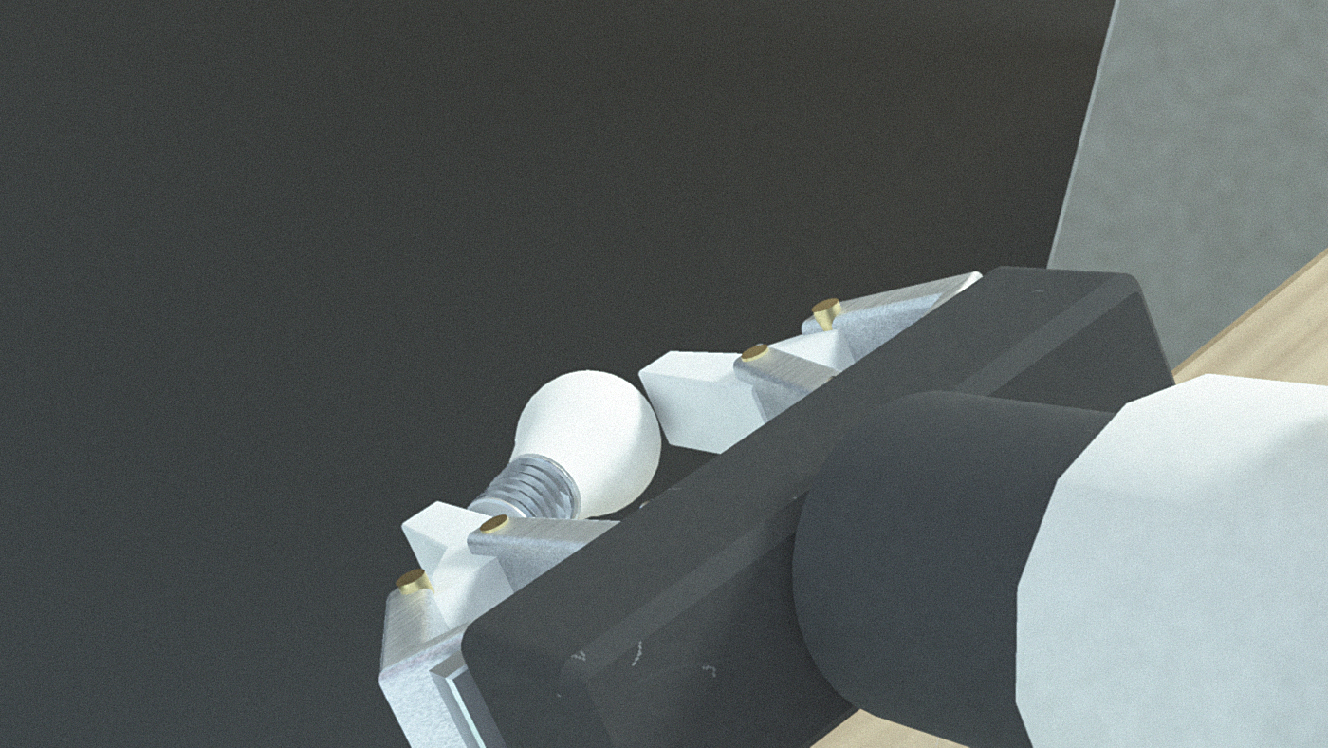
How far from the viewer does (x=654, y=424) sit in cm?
38.2

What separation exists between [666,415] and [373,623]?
1.011 meters

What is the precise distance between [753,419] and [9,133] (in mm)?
1279

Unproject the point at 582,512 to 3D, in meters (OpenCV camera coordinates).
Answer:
(-0.013, 0.022, 0.374)

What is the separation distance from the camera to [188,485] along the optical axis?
1418 millimetres

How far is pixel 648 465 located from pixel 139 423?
3.631 feet

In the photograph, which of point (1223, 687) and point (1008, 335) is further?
point (1008, 335)

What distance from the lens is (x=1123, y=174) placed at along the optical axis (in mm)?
1259

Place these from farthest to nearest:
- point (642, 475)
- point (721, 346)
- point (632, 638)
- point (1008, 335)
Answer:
point (721, 346), point (642, 475), point (1008, 335), point (632, 638)

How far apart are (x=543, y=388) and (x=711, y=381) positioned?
0.031 m

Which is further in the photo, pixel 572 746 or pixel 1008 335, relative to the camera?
pixel 1008 335

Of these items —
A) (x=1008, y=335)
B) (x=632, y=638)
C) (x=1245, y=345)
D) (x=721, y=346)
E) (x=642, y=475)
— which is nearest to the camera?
(x=632, y=638)

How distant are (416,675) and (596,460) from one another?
0.230 ft

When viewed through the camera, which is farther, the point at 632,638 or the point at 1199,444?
the point at 632,638

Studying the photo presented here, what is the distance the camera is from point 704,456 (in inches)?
56.16

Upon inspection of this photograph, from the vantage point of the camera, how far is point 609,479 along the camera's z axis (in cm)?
37.5

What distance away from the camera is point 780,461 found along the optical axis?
1.002 ft

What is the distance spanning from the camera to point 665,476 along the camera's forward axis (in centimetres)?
141.9

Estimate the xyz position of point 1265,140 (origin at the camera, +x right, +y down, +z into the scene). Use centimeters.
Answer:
(30.6, -11.8, 118.7)

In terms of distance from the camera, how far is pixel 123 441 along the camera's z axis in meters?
1.433

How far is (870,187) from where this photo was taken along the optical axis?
5.000 feet

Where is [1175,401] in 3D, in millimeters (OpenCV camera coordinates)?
(54, 3, 246)

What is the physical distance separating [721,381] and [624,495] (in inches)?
1.09
